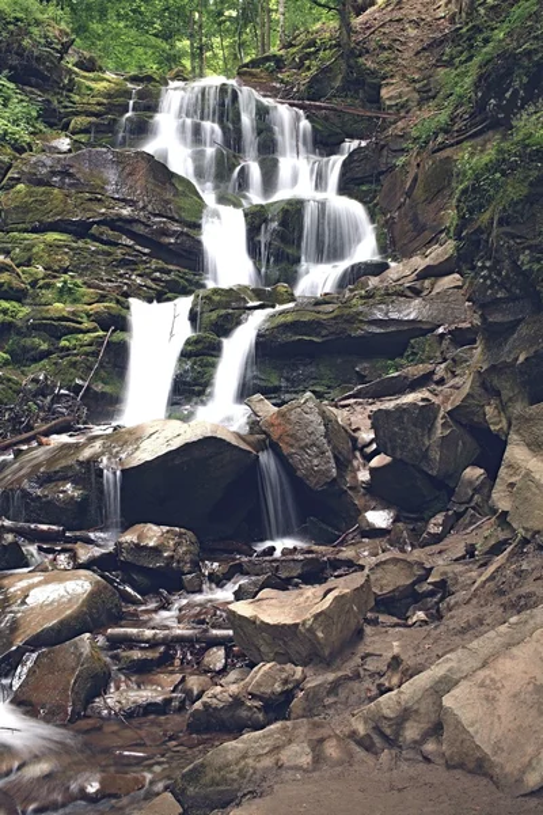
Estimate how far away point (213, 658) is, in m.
7.375
